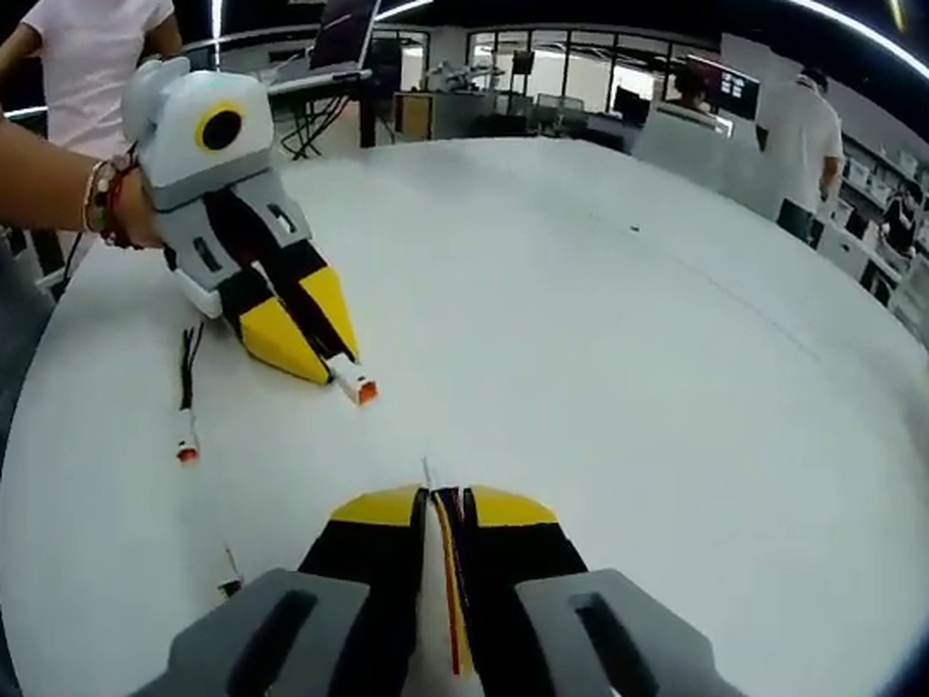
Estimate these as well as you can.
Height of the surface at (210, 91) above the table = 14 cm.
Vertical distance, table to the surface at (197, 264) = 6 cm.
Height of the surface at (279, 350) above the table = 2 cm.
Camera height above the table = 13 cm.
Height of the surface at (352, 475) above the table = 0 cm.
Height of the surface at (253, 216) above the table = 6 cm.
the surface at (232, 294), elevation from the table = 4 cm.
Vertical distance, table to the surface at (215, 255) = 6 cm.
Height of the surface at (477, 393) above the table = 0 cm.
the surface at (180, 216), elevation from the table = 8 cm.
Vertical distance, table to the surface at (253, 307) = 4 cm.
